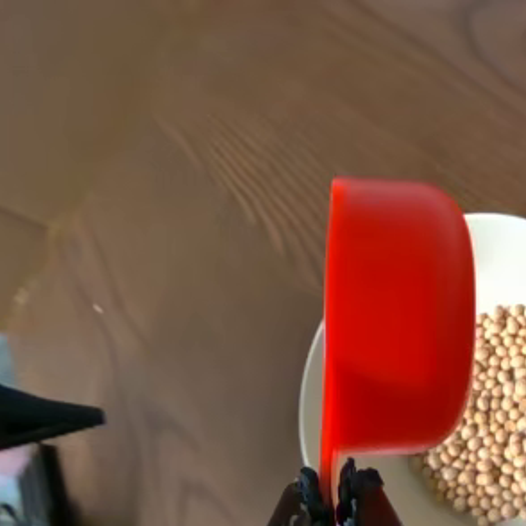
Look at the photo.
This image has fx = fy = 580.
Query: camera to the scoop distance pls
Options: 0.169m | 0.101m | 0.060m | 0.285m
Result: 0.101m
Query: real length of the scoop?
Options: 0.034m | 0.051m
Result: 0.051m
